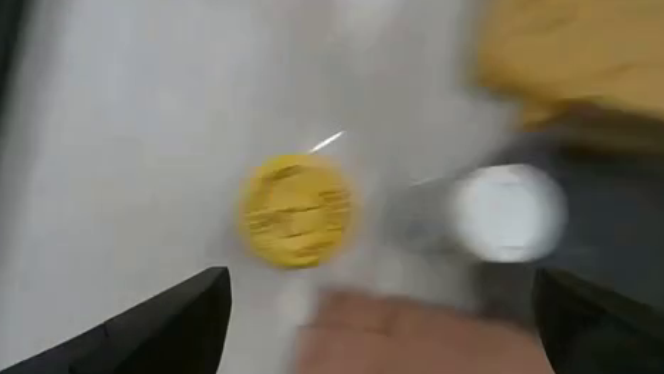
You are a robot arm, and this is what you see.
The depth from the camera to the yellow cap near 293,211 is 8 in.
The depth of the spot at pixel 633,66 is 14 in.
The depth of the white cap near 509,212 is 8 in.
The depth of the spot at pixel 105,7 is 12 in.
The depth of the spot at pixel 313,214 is 8 in.
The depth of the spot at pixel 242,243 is 12 in.
